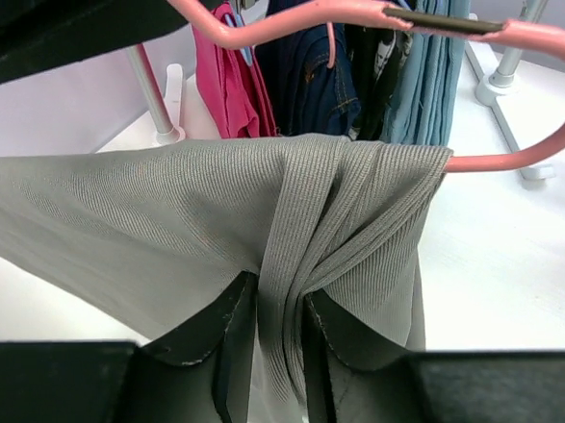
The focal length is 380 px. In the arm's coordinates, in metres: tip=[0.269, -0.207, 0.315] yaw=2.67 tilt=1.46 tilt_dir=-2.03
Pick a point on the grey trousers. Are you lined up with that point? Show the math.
Grey trousers: at (153, 221)
Spot straight below the gripper: (274, 279)
Offset right in the image: about -0.039 m
Offset up in the image: about 0.007 m
Image right, in the arm's axes = (cos(yaw), sin(yaw)) = (cos(2.67), sin(2.67)) = (-0.891, 0.454)
Image up, in the arm's axes = (-sin(yaw), cos(yaw)) = (-0.454, -0.891)
Move = offset right * image right + offset up * image up = -0.039 * (-0.891, 0.454) + 0.007 * (-0.454, -0.891) = (0.032, -0.024) m
Target = tip + move = (0.269, -0.207) + (0.032, -0.024) = (0.301, -0.231) m
Length of the move = sqrt(0.032^2 + (-0.024)^2) = 0.040 m
Lined up (within 0.02 m)? 0.040 >= 0.02, so no
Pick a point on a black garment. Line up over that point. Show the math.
Black garment: at (380, 58)
Spot straight below the gripper: (274, 279)
Offset right in the image: about 0.093 m
Offset up in the image: about 0.289 m
Image right, in the arm's axes = (cos(yaw), sin(yaw)) = (cos(2.67), sin(2.67)) = (-0.891, 0.454)
Image up, in the arm's axes = (-sin(yaw), cos(yaw)) = (-0.454, -0.891)
Move = offset right * image right + offset up * image up = 0.093 * (-0.891, 0.454) + 0.289 * (-0.454, -0.891) = (-0.214, -0.215) m
Target = tip + move = (0.269, -0.207) + (-0.214, -0.215) = (0.055, -0.422) m
Length of the move = sqrt((-0.214)^2 + (-0.215)^2) = 0.303 m
Lined up to begin with (within 0.02 m)? 0.303 >= 0.02, so no
